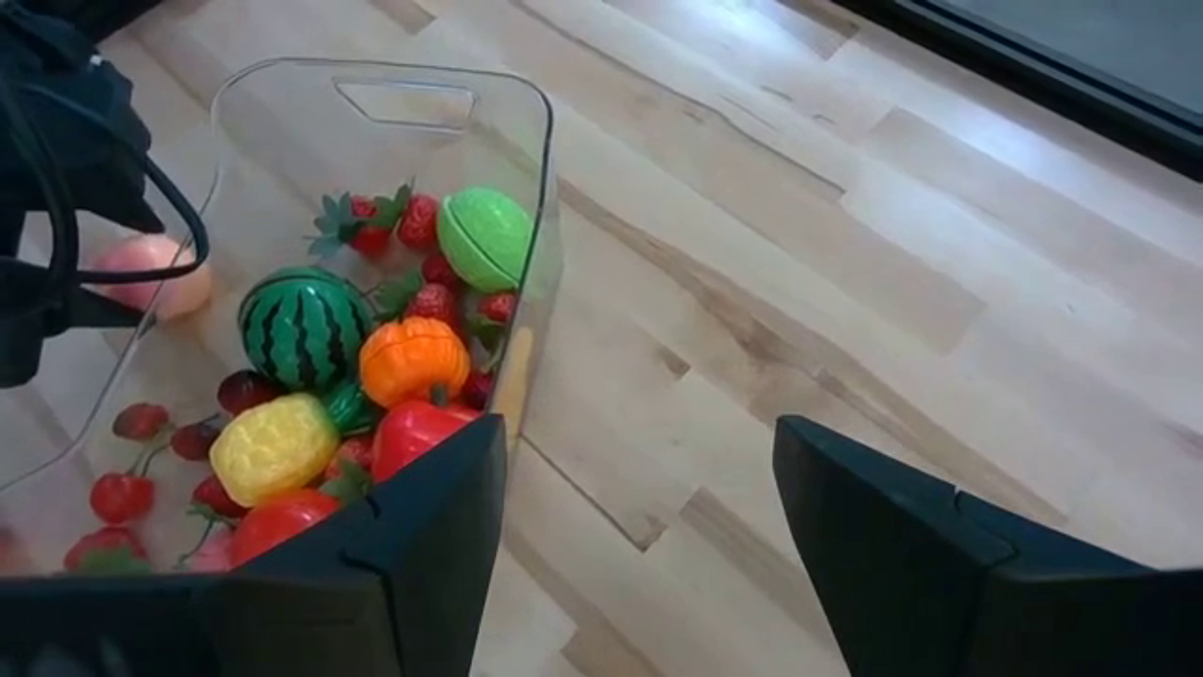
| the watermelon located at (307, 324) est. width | 2 in |
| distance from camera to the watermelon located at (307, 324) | 11 in |
